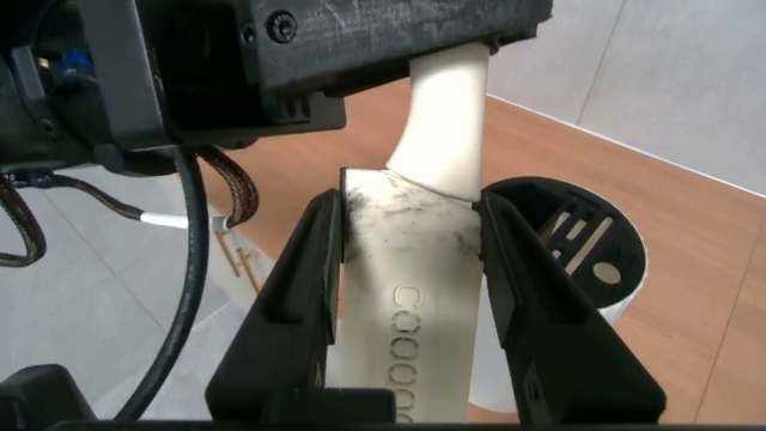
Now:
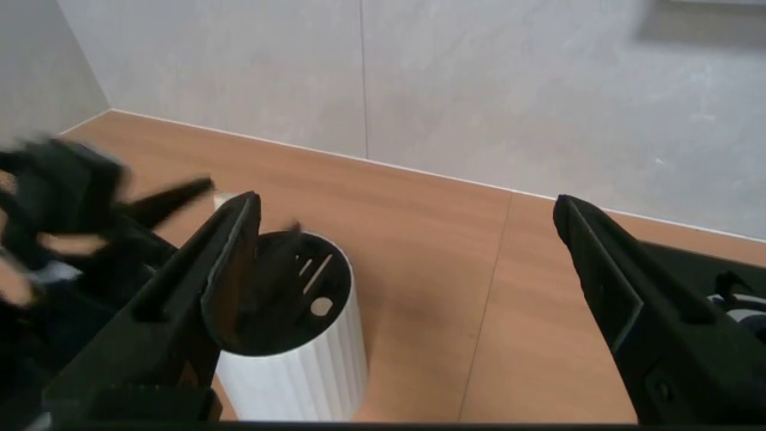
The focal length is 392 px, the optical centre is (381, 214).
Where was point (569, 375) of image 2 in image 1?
out of view
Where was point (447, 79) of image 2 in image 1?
[738, 42]
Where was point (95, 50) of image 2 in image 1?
out of view
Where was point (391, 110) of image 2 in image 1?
[635, 73]
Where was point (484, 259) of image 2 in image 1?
[724, 271]
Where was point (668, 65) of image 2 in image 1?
out of view
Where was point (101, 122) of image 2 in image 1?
hidden
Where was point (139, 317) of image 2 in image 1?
on the gripper
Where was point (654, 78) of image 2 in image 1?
out of view
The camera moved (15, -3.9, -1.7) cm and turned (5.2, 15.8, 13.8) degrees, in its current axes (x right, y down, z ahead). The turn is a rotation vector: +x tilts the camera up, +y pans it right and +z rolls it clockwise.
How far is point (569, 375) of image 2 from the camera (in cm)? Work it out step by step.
Match in image 1: out of view, so can't triangulate
Estimated depth ≈ 49.1 cm
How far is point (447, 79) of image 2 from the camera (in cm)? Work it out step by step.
Match in image 1: (738, 42)
Lens distortion: small
With the camera's turn undone = (738, 42) rotated by (-5.2, -15.8, -13.8) degrees = (534, 54)
Parallax in x = 534 − 447 = 87 px
Pixels from centre = 534 − 381 = 153 px
Depth = (focal length × move right − pixels from centre × move ahead) ÷ parallax = (392 × 15 − 153 × (-1.7)) ÷ 87 = (5880 − (-260.1)) ÷ 87 = 6140.1 ÷ 87 = 70.6 cm
